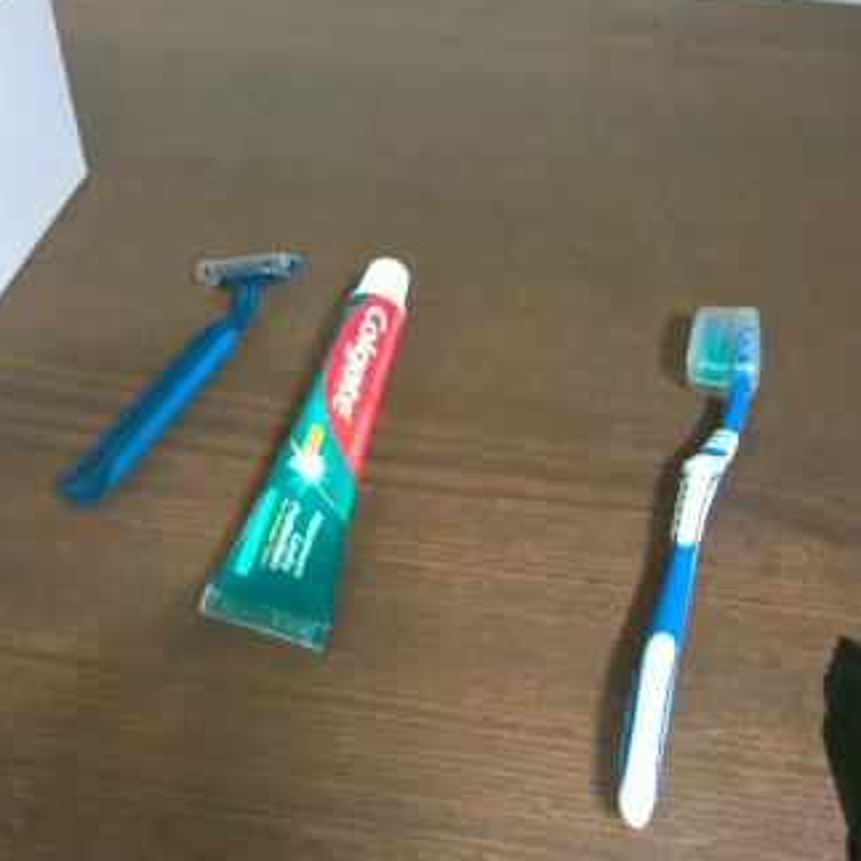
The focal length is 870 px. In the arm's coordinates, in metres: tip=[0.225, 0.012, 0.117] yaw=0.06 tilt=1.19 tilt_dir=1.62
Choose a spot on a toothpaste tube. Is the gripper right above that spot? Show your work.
Toothpaste tube: at (273, 590)
Spot straight below the gripper: below the image
Gap right in the image ≈ -0.021 m
Gap up in the image ≈ 0.081 m
Image right, in the arm's axes = (cos(yaw), sin(yaw)) = (cos(0.06), sin(0.06)) = (0.998, 0.060)
Image up, in the arm's axes = (-sin(yaw), cos(yaw)) = (-0.060, 0.998)
Move = gap right · image right + gap up · image up = -0.021 · (0.998, 0.060) + 0.081 · (-0.060, 0.998) = (-0.026, 0.080) m
Goal = tip + move = (0.225, 0.012) + (-0.026, 0.080) = (0.199, 0.092) m
Distance to move = √((-0.026)² + 0.080²) = 0.084 m
Lined up (within 0.02 m)? 0.084 ≥ 0.02, so no
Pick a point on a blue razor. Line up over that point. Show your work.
Blue razor: at (243, 273)
Spot straight below the gripper: below the image
Gap right in the image ≈ -0.045 m
Gap up in the image ≈ 0.219 m
Image right, in the arm's axes = (cos(yaw), sin(yaw)) = (cos(0.06), sin(0.06)) = (0.998, 0.060)
Image up, in the arm's axes = (-sin(yaw), cos(yaw)) = (-0.060, 0.998)
Move = gap right · image right + gap up · image up = -0.045 · (0.998, 0.060) + 0.219 · (-0.060, 0.998) = (-0.058, 0.216) m
Goal = tip + move = (0.225, 0.012) + (-0.058, 0.216) = (0.167, 0.228) m
Distance to move = √((-0.058)² + 0.216²) = 0.224 m
Lined up before moving (within 0.02 m)? 0.224 ≥ 0.02, so no
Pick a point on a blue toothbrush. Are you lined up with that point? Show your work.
Blue toothbrush: at (723, 363)
Spot straight below the gripper: below the image
Gap right in the image ≈ 0.129 m
Gap up in the image ≈ 0.174 m
Image right, in the arm's axes = (cos(yaw), sin(yaw)) = (cos(0.06), sin(0.06)) = (0.998, 0.060)
Image up, in the arm's axes = (-sin(yaw), cos(yaw)) = (-0.060, 0.998)
Move = gap right · image right + gap up · image up = 0.129 · (0.998, 0.060) + 0.174 · (-0.060, 0.998) = (0.118, 0.181) m
Goal = tip + move = (0.225, 0.012) + (0.118, 0.181) = (0.343, 0.193) m
Distance to move = √(0.118² + 0.181²) = 0.216 m
Lined up (within 0.02 m)? 0.216 ≥ 0.02, so no
